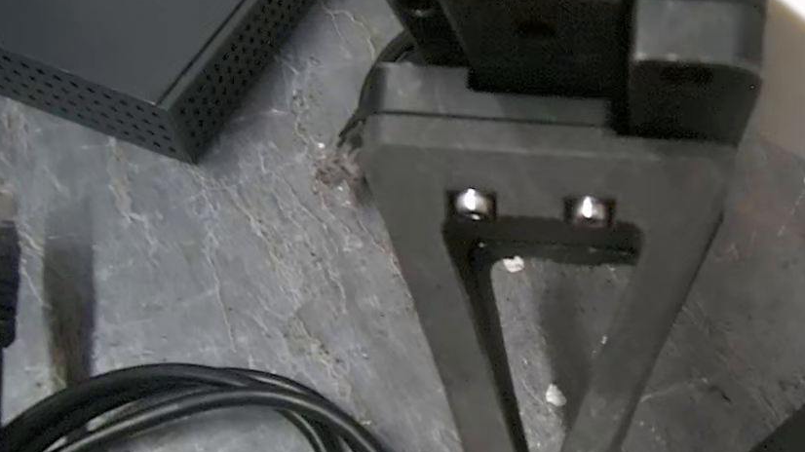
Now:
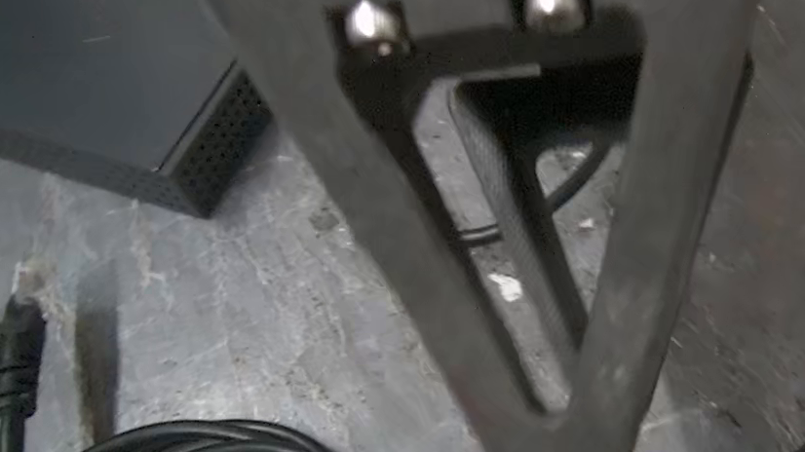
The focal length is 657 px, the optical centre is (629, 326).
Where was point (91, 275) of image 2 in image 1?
[61, 210]
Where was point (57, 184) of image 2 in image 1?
[22, 112]
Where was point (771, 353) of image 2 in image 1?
[755, 337]
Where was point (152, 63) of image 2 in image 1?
out of view
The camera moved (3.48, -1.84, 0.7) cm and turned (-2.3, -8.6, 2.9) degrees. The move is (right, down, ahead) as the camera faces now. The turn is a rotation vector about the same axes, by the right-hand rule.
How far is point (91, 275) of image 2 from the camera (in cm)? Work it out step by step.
Same point in image 1: (61, 210)
Lens distortion: small
Without the rotation = (61, 210) rotated by (2.3, 8.6, -2.9) degrees = (207, 220)
Disparity in x = 207 - 91 = 116 px
Pixels from centre = 207 - 629 = -422 px
Depth = (focal length × move right - pixels from centre × move ahead) / disparity = (657 × 3.48 - (-422) × 0.7) / 116 = (2286.36 - (-295.4)) / 116 = 2581.76 / 116 = 22.3 cm
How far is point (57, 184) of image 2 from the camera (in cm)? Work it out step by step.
Same point in image 1: (22, 112)
Lens distortion: small, but non-square pixels can throw off triangulation
Estimated depth ≈ 23.4 cm
